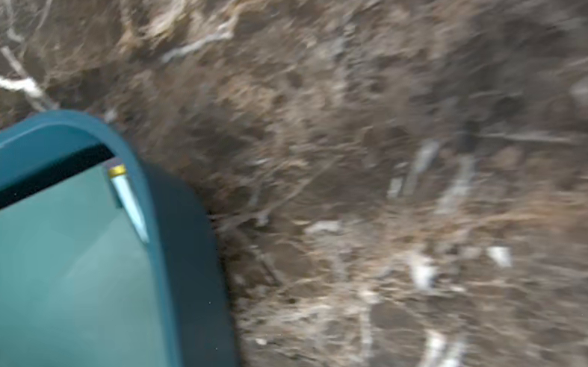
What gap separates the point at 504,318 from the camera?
0.191 meters

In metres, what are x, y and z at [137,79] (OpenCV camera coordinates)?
(-0.083, -0.049, 0.281)

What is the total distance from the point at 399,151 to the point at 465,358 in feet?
0.279

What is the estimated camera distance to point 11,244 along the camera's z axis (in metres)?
0.199

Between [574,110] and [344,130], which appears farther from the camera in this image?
[344,130]

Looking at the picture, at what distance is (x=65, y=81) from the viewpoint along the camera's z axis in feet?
0.988

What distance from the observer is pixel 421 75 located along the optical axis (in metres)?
0.222

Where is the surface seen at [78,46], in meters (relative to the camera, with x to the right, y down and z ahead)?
(-0.122, -0.070, 0.301)

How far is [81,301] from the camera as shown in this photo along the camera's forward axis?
0.644 feet

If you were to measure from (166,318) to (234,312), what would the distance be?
68 millimetres

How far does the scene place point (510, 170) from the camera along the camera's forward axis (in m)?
0.201

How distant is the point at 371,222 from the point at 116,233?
104 mm

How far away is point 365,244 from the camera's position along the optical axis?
0.217m

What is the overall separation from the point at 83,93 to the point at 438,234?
208 mm

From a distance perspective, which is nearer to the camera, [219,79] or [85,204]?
[85,204]

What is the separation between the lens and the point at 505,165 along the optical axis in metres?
0.202

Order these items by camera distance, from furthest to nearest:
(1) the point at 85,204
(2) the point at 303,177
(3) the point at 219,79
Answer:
(3) the point at 219,79 > (2) the point at 303,177 > (1) the point at 85,204

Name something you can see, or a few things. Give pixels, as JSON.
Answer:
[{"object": "rounded teal plastic box", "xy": [205, 297]}]
